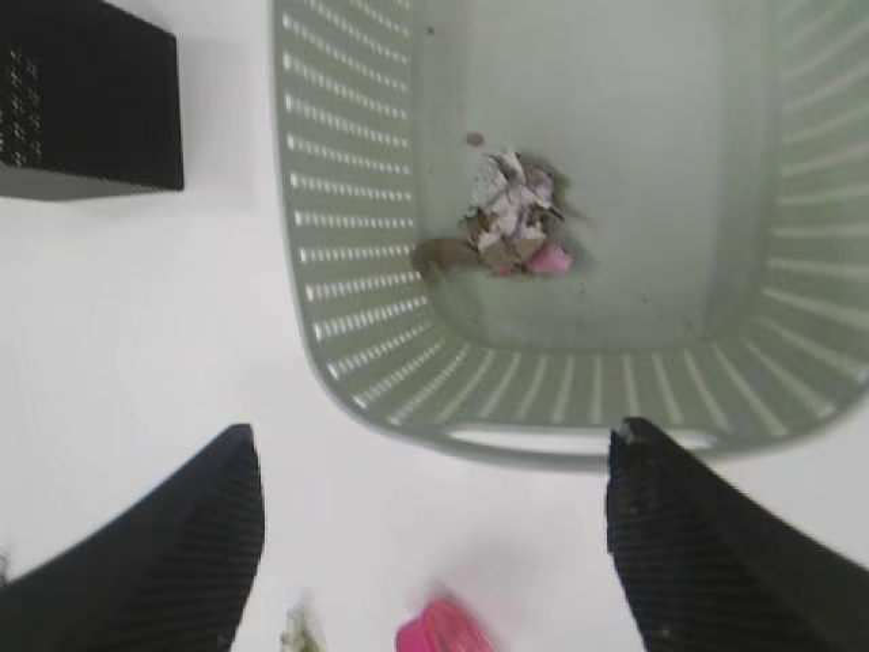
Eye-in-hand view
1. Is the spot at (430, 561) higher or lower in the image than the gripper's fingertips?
Lower
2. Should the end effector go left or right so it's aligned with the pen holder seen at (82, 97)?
Left
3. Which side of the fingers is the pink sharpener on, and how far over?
Right: 0.008 meters
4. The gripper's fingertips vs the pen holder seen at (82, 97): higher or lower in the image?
Lower
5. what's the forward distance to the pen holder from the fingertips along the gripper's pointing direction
0.153 meters
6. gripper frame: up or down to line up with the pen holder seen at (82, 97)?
Up
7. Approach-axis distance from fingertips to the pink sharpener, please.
0.082 meters
